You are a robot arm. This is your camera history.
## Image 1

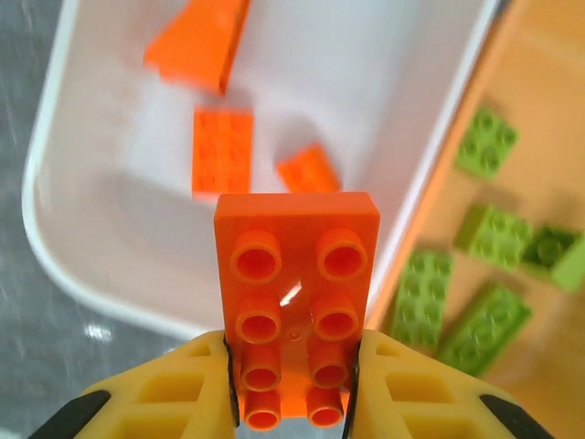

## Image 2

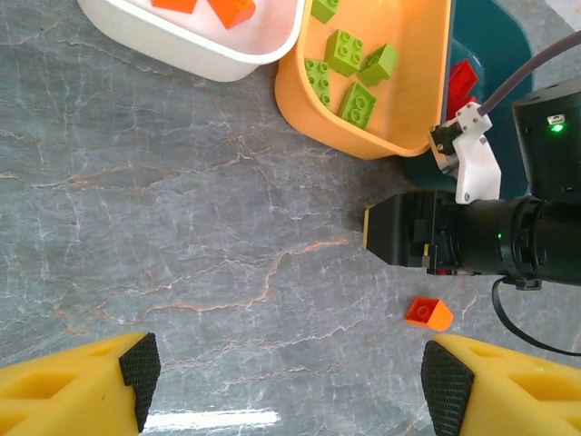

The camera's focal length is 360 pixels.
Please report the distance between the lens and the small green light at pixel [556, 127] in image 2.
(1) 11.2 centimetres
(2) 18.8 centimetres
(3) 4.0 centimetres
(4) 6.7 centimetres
2
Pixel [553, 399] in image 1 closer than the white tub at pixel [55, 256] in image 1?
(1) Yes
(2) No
2
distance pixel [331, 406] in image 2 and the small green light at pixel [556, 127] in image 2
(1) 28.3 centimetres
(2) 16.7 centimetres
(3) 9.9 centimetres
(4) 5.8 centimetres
1
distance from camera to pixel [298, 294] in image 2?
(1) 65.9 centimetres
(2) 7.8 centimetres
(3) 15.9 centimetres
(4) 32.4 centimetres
4
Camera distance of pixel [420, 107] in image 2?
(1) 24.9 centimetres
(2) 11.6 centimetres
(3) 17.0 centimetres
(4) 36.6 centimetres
4
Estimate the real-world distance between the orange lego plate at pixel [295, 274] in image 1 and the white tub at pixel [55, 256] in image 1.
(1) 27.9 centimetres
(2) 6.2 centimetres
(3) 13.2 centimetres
3
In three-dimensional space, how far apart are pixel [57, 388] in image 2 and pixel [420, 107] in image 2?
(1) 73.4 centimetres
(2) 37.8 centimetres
2
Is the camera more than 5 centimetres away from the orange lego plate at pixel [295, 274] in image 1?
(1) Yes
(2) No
1
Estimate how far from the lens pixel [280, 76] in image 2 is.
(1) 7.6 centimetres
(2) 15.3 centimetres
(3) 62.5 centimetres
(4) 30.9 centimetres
4
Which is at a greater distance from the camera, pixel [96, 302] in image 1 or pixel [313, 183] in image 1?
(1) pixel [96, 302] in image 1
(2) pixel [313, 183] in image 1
2
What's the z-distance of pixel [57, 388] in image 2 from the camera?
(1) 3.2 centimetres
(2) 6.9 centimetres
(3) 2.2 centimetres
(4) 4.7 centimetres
2
